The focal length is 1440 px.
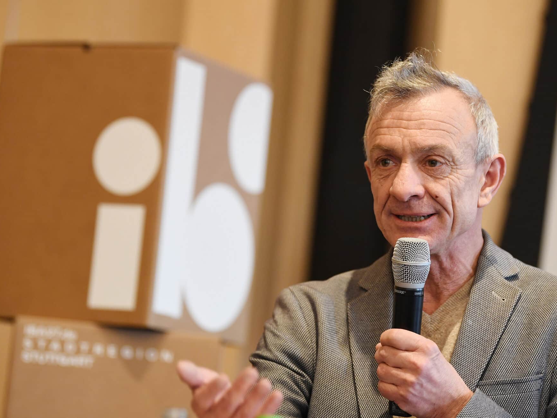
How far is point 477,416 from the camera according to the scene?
8.78ft

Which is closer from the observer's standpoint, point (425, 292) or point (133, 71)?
point (425, 292)

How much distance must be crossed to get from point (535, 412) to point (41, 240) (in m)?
2.19

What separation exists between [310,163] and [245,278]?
171 centimetres

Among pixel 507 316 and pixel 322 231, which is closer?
pixel 507 316

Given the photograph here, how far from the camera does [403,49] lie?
6.86m

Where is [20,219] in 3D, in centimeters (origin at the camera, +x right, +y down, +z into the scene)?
(-84, 3, 468)

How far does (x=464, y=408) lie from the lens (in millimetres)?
2683

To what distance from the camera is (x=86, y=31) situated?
23.1 ft

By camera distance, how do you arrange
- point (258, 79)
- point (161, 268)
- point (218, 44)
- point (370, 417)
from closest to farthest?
point (370, 417) → point (161, 268) → point (258, 79) → point (218, 44)

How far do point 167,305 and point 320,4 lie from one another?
8.90 feet

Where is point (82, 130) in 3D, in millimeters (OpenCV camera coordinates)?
(-637, -254, 4689)

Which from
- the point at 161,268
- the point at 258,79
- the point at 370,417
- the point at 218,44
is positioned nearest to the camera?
the point at 370,417

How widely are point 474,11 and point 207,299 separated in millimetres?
1824

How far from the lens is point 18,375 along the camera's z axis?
14.7 ft

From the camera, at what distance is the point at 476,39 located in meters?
5.92

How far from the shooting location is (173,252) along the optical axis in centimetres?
465

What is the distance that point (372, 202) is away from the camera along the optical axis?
6.67 metres

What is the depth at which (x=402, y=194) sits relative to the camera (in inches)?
119

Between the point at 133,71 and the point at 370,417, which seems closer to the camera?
the point at 370,417

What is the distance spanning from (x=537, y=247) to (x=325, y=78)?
1733 millimetres

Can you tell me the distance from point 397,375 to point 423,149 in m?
0.64

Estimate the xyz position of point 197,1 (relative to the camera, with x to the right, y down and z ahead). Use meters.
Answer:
(-0.39, -0.99, 6.86)
